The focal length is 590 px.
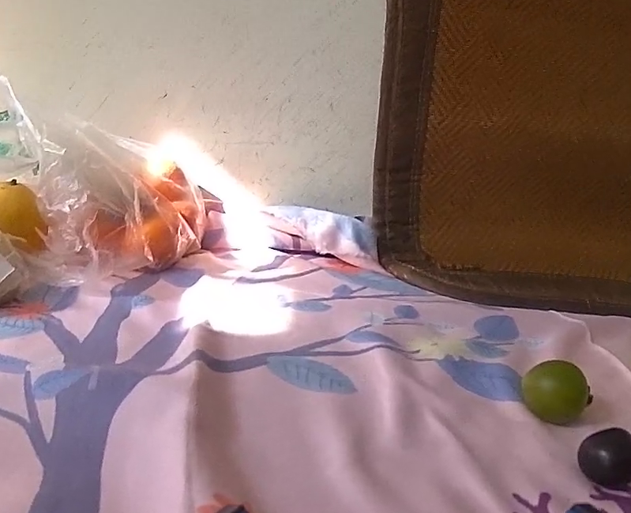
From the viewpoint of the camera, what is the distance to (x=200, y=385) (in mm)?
226

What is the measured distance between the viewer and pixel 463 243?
1.521 ft

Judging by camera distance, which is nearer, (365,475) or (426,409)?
(365,475)

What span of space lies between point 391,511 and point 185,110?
344mm

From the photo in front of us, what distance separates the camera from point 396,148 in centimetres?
44.8

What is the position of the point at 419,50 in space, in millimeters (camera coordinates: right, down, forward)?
(72, -157, 422)

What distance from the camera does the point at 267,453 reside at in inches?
8.04

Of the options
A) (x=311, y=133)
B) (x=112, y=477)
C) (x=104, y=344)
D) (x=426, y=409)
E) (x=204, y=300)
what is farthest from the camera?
(x=311, y=133)

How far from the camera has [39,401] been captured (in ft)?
0.701

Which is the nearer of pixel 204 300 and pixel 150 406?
pixel 150 406

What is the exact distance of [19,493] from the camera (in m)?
0.168

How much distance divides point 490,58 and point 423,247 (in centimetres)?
15.9

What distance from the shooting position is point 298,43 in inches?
16.69

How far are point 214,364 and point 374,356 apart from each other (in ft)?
0.257

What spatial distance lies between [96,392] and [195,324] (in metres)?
0.078

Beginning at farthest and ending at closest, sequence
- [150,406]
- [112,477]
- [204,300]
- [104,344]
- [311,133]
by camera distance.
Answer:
[311,133] → [204,300] → [104,344] → [150,406] → [112,477]

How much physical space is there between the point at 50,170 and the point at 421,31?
274 millimetres

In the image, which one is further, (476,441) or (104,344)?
(104,344)

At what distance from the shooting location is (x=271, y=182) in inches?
18.18

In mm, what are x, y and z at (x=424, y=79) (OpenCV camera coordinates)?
(77, -137, 429)

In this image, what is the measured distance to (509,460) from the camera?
0.700 ft

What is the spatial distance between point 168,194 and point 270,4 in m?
0.157

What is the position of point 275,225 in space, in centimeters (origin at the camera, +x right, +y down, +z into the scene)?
(-3.0, -2.3, 44.2)
